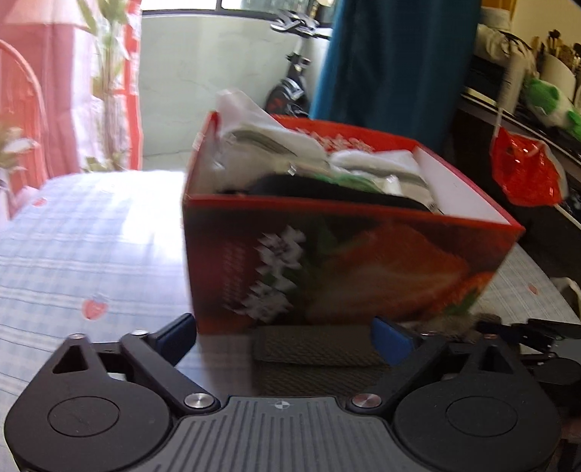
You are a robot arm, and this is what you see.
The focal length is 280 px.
What distance is there between the surface at (456, 140) and the surface at (288, 4)?
Options: 188.1 centimeters | 375.6 centimeters
188.1 centimeters
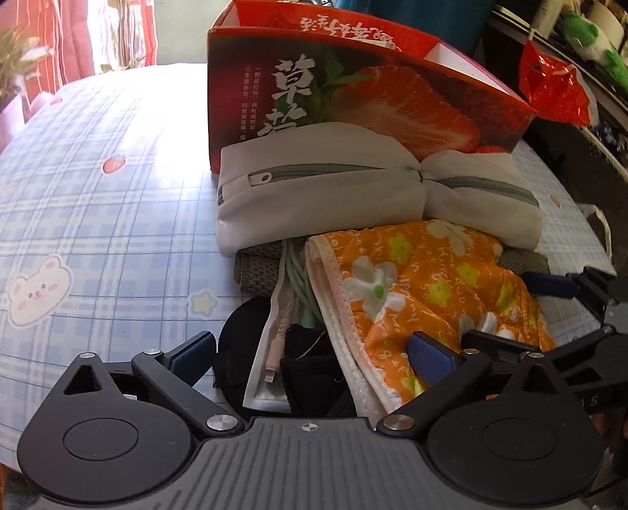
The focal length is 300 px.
What distance is there between the surface at (466, 66) and the surface at (360, 256)?
Options: 59.3 centimeters | 33.2 centimeters
33.2 centimeters
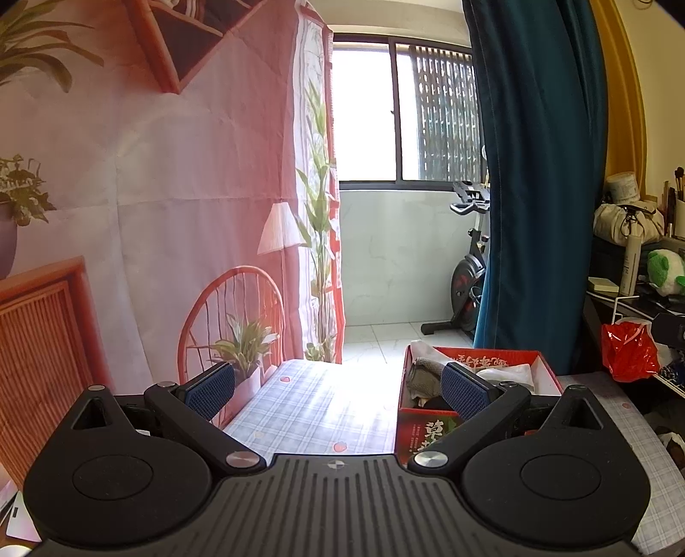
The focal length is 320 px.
What distance is there between the surface at (438, 196) and the surface at (456, 335)?
Options: 219.7 centimeters | 102.5 centimeters | 47.8 centimeters
102.5 centimeters
